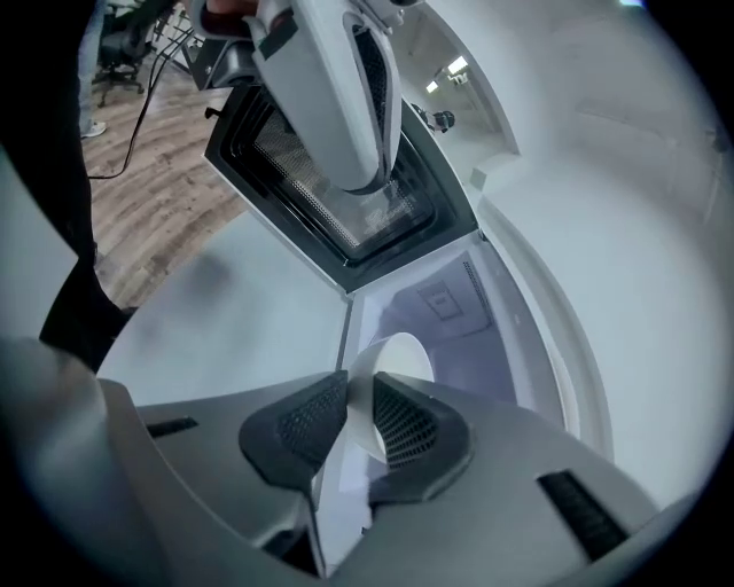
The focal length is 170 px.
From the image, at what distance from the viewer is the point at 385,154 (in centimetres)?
7.4

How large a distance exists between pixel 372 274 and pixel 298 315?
13.4cm

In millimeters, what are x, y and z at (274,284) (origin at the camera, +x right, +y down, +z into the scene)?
(-130, -7, 232)

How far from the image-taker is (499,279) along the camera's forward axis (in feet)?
0.52

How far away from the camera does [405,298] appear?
12.64 inches

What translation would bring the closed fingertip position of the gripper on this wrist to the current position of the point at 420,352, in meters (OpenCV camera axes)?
(0.057, 0.004, 0.043)

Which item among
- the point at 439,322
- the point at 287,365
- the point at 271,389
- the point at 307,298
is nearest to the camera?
the point at 271,389

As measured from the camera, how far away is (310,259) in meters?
0.28

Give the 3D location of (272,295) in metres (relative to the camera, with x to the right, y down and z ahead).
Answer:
(-0.129, 0.007, 0.223)

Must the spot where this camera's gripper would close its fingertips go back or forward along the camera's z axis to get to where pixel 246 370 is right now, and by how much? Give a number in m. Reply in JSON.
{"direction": "forward", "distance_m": 0.054}

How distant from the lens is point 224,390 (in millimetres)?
134

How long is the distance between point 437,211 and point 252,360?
0.29m

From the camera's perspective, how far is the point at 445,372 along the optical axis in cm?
36.8

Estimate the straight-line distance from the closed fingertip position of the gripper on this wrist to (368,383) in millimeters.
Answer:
12

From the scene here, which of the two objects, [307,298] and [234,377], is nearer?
[234,377]

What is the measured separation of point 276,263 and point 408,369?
231mm

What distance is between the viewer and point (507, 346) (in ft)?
0.40

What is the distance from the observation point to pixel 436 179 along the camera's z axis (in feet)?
0.57

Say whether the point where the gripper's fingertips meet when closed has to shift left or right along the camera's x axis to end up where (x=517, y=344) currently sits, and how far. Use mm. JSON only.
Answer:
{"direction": "right", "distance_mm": 136}

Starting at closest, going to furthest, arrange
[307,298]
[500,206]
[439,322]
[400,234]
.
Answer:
[400,234] < [307,298] < [439,322] < [500,206]

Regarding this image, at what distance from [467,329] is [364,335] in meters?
0.28

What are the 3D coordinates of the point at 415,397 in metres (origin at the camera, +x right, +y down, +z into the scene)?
(0.023, 0.049, 0.070)

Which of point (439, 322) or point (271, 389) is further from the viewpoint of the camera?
point (439, 322)

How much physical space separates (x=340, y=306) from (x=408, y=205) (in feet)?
0.68

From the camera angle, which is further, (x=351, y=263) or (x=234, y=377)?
(x=351, y=263)

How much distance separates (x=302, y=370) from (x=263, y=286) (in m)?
0.13

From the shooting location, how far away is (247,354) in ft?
0.55
